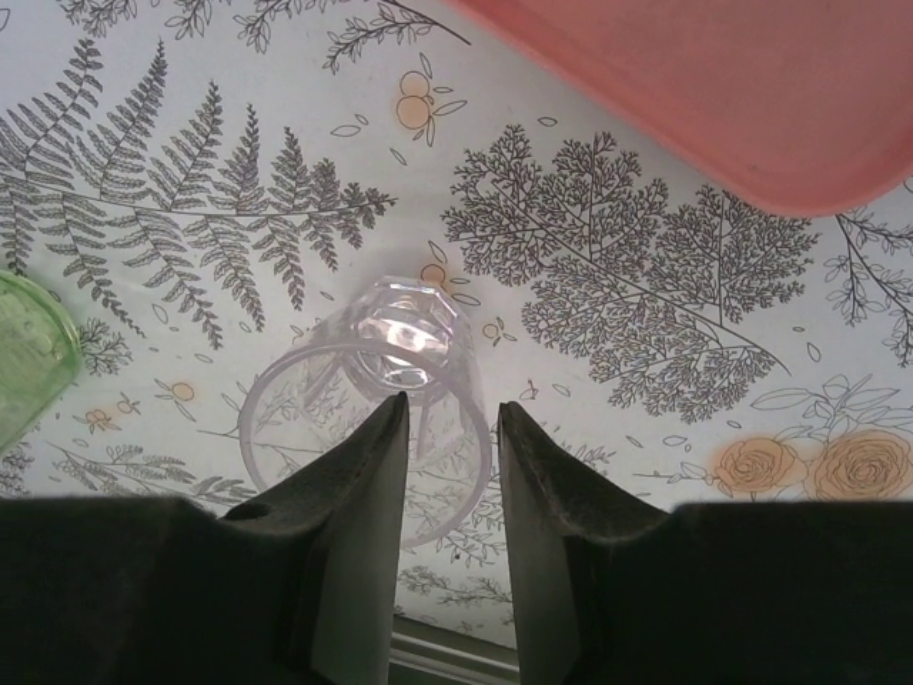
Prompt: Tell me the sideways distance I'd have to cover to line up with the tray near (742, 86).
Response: 8.2 centimetres right

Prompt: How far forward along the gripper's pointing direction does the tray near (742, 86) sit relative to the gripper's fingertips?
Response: Approx. 7.7 centimetres

